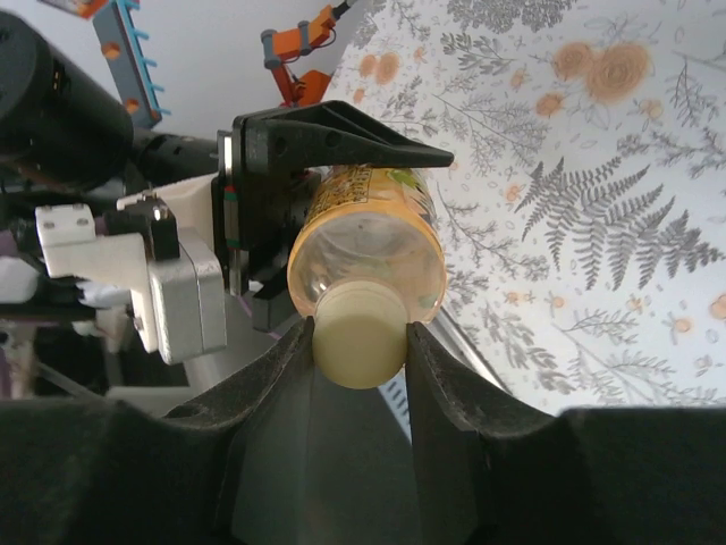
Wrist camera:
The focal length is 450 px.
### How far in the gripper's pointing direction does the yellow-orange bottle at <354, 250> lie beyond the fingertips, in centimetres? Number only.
3.5

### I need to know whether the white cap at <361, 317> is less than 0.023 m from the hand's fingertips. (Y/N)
Y

